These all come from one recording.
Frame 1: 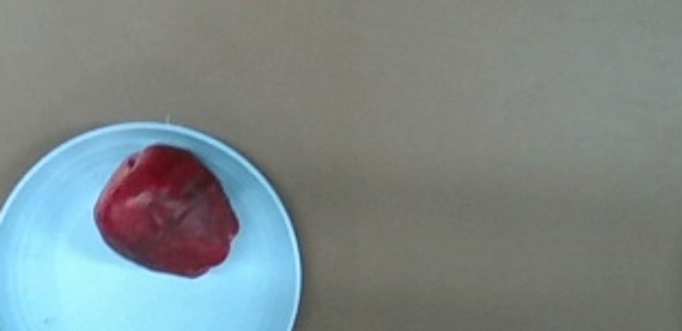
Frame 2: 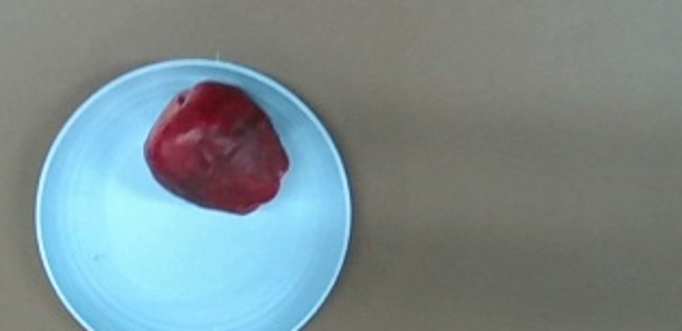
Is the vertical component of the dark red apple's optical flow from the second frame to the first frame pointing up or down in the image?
down
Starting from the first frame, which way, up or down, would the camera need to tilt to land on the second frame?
down
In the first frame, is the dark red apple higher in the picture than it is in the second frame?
no
